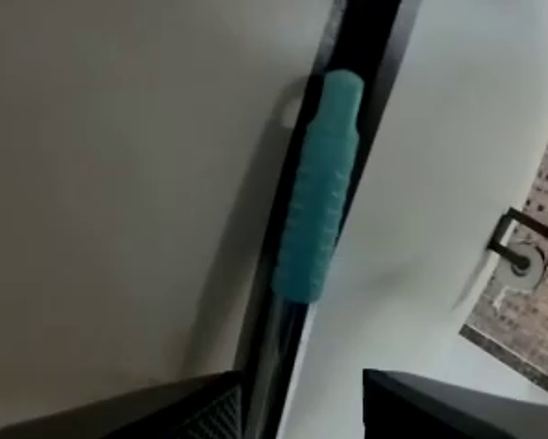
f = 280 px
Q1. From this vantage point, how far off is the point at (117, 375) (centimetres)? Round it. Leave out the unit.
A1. 11

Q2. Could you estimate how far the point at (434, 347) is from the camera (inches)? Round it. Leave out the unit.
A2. 20

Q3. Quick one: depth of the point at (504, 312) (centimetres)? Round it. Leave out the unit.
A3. 160

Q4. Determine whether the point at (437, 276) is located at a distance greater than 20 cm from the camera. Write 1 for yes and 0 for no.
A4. 1

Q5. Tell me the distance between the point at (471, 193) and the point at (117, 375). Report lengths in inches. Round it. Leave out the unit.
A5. 14

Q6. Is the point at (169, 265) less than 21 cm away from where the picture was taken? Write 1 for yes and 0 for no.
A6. 1

